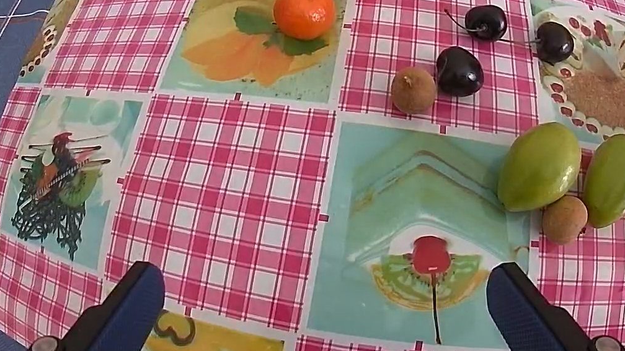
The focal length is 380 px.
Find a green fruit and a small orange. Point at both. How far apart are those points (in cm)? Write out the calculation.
Green fruit: pixel (540, 168), depth ≈ 16.6 cm
Small orange: pixel (302, 6), depth ≈ 21.0 cm
Difference in the image plane ≈ 15.1 cm
Depth difference = 21.0 - 16.6 = 4.4 cm
Straight-line distance = √(difference in the image plane² + depth difference²) = √(15.1² + 4.4²) = 15.7 cm
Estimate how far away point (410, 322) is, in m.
0.176
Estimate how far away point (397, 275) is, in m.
0.185
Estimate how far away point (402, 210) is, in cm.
19.6
